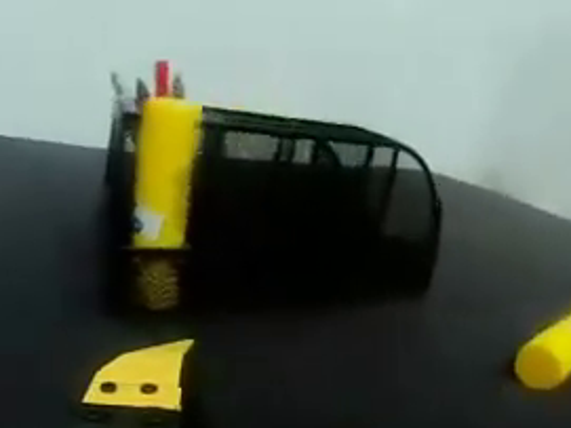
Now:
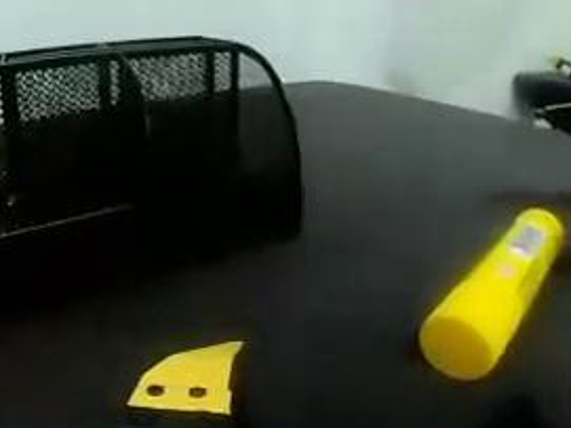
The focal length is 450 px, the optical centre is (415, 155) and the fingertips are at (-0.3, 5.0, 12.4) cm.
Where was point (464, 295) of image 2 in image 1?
[550, 334]
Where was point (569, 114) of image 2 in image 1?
out of view
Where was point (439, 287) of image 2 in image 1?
[531, 330]
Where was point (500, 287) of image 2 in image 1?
out of view
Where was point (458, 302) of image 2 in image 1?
[546, 337]
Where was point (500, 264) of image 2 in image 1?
out of view
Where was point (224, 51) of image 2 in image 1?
[386, 146]
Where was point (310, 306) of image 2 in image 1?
[430, 337]
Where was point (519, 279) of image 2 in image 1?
out of view
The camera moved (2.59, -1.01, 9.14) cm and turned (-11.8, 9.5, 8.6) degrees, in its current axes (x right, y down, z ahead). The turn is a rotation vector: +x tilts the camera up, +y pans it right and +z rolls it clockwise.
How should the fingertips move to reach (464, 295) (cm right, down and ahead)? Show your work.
Match in image 1: (550, 334)
Lens distortion: too large to triangulate
Depth by eye ~ 15.5 cm
Right of the camera ~ 1.8 cm
Down from the camera ~ 5.0 cm
Offset = (right, down, depth) - fingertips = (1.8, 5.0, 15.5) - (-0.3, 5.0, 12.4) = (2.1, 0.0, 3.1) cm
Would closing now pinch that exact spot? no
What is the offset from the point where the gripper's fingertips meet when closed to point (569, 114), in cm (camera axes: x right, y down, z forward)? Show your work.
Match in image 1: out of view, so can't triangulate
Depth by eye ~ 26.7 cm
Right of the camera ~ 9.6 cm
Down from the camera ~ -2.5 cm
Offset = (right, down, depth) - fingertips = (9.6, -2.5, 26.7) - (-0.3, 5.0, 12.4) = (9.9, -7.5, 14.3) cm
Would closing now pinch that exact spot? no
